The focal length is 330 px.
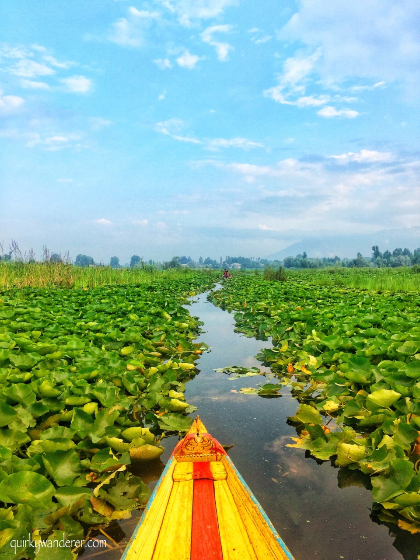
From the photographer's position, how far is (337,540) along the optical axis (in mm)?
2068

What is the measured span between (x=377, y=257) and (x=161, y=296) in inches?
3126

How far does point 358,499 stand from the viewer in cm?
240

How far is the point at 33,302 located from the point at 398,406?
7.60m

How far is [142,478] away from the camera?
8.63 feet

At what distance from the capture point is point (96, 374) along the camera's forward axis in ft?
11.3

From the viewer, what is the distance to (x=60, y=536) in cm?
178

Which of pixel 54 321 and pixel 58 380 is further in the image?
pixel 54 321

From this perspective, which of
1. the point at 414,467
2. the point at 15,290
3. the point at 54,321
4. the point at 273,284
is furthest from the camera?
the point at 273,284

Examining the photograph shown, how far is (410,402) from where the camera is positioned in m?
2.78

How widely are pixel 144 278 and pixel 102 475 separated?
53.6 ft

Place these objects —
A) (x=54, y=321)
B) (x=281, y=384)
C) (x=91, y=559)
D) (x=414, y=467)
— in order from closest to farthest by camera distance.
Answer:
(x=91, y=559), (x=414, y=467), (x=281, y=384), (x=54, y=321)

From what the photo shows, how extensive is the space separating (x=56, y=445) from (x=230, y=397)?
2464 mm

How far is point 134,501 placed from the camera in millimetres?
2230

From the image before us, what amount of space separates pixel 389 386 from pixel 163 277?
2132cm

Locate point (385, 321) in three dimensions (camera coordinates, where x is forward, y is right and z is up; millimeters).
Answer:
(5574, 2960, -704)

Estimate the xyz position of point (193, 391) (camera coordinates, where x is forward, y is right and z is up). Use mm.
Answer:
(4500, -223, -1515)

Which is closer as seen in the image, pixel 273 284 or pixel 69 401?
pixel 69 401

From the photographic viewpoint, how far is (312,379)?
4.33 m

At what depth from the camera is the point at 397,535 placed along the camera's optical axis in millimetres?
2055

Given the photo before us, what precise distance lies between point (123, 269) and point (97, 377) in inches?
617

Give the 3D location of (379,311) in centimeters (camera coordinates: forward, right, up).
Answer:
(693, 356, -65)

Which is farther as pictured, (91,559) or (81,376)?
(81,376)
